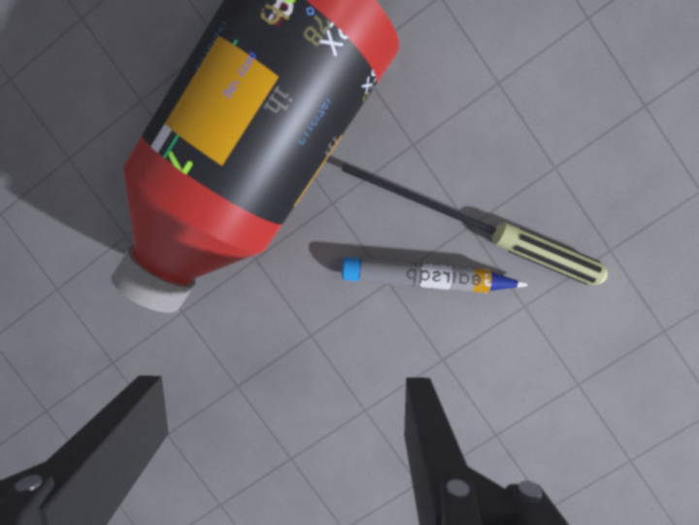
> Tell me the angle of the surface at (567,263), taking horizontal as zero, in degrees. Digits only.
9
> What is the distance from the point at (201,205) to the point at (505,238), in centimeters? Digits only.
13
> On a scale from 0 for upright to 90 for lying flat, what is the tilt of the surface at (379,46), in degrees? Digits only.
28
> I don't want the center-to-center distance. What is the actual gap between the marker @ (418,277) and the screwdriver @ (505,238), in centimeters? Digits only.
1
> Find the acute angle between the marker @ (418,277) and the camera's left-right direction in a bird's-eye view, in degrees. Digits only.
5
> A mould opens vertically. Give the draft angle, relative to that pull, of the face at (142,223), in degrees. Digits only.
52
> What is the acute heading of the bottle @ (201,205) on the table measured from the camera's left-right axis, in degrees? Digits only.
55
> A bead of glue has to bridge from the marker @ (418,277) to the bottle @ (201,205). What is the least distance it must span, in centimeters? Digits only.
3
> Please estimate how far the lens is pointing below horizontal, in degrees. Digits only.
83
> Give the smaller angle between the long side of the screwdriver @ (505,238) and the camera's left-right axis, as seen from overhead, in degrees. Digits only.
23
